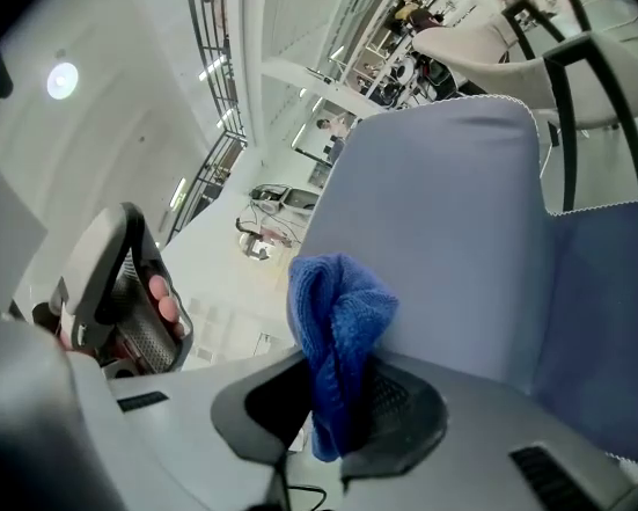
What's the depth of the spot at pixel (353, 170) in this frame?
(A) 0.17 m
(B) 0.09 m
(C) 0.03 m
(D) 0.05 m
(A) 0.17 m
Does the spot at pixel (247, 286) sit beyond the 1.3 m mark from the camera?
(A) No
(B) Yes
(B) Yes
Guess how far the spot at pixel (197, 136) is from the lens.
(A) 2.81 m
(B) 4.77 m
(B) 4.77 m
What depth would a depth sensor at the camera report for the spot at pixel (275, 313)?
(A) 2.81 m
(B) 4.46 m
(A) 2.81 m
